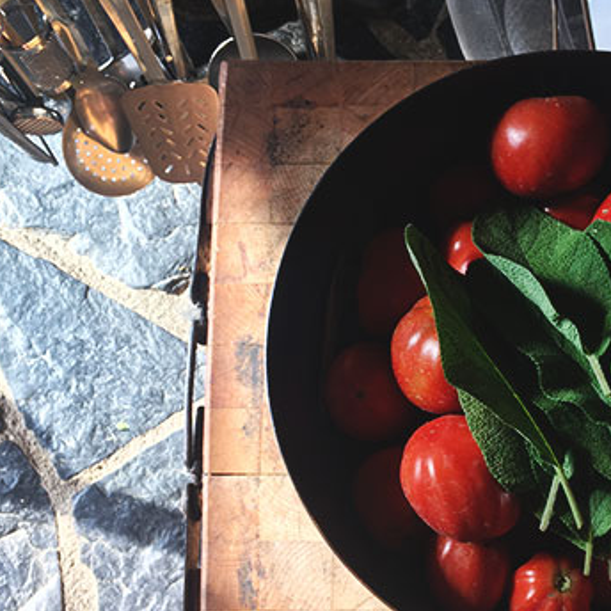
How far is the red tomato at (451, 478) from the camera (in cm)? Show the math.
Edge pixels: (421, 425), (490, 540)
Physical size ≈ 8.0 cm
Size in the image = √((490 - 421)² + (540 - 425)²) = 134 px
Focal length ≈ 840 px
Depth = focal length × physical size / size in the image = 840 × 8.0 / 134 = 50.1 cm
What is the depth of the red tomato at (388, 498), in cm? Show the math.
Edge pixels: (371, 455), (398, 549)
Physical size ≈ 6.6 cm
Size in the image = √((398 - 371)² + (549 - 455)²) = 98 px
Depth = focal length × physical size / size in the image = 840 × 6.6 / 98 = 56.6 cm
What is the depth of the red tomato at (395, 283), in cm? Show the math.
Edge pixels: (390, 230), (390, 332)
Physical size ≈ 7.0 cm
Size in the image = 332 - 230 = 102 px
Depth = focal length × physical size / size in the image = 840 × 7.0 / 102 = 57.6 cm
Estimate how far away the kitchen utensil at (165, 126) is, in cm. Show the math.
Edge pixels: (172, 81), (172, 184)
Physical size ≈ 11.9 cm
Size in the image = 184 - 81 = 103 px
Depth = focal length × physical size / size in the image = 840 × 11.9 / 103 = 97.0 cm
